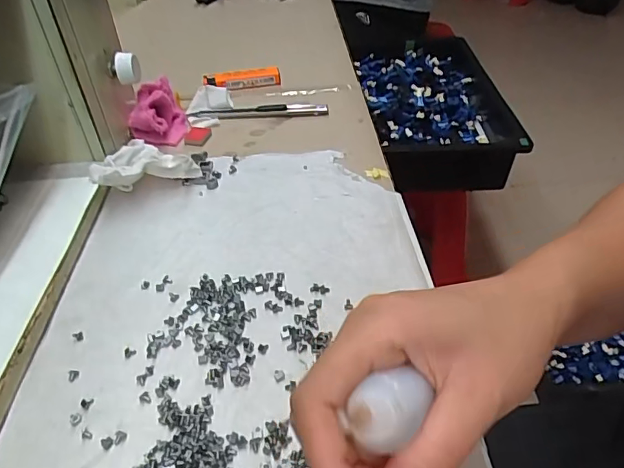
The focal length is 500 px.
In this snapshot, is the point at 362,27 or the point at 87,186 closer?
the point at 87,186

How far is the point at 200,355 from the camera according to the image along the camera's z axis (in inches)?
10.57

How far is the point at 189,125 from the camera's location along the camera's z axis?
0.466 m

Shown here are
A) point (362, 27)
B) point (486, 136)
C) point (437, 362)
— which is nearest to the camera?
point (437, 362)

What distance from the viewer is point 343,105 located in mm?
480

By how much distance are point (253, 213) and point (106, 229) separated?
10.4 cm

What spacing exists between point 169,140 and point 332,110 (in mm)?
153

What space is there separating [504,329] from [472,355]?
0.051 ft

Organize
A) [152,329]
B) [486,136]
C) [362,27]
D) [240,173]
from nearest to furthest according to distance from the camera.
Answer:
[152,329] → [240,173] → [486,136] → [362,27]

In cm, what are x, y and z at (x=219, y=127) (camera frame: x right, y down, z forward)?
(-8.5, -9.8, 46.0)

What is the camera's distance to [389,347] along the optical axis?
16.5 cm

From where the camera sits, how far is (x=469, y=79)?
94.6 cm

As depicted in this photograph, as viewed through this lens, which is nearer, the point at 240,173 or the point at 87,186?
the point at 87,186

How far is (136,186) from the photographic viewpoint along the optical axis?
1.230ft

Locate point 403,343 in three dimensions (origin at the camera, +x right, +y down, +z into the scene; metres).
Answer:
(0.030, 0.037, 0.166)

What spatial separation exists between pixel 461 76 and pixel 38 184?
0.799 meters

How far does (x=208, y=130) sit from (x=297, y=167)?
0.330 feet

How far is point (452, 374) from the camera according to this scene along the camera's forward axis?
0.545 ft

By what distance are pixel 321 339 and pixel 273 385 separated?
3.6 centimetres

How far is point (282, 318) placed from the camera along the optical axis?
28.6cm

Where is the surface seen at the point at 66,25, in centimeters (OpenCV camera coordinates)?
(-16.4, -13.9, 33.3)

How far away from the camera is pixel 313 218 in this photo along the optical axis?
354mm

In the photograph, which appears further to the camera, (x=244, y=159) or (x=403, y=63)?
(x=403, y=63)
